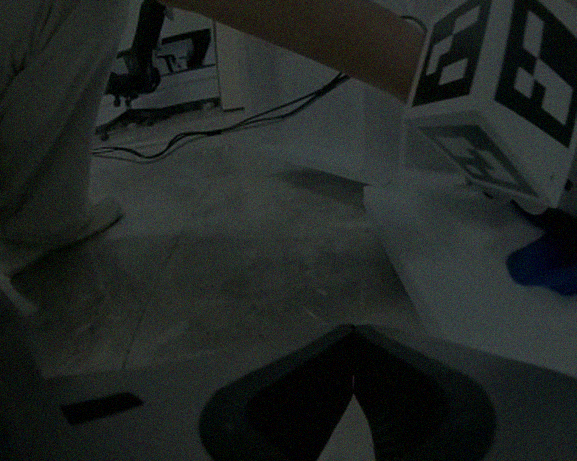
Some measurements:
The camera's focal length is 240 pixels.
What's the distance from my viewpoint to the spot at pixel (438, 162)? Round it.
Estimated at 9 in.

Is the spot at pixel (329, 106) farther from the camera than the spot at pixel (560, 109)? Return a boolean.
true

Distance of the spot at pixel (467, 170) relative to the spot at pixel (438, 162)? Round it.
It comes to 6 in.

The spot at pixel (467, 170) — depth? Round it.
4 in.

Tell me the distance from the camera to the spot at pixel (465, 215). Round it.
It's 7 in away.

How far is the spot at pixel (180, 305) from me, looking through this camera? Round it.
Looks like 10 in.

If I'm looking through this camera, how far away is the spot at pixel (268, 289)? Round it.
Depth: 10 in.

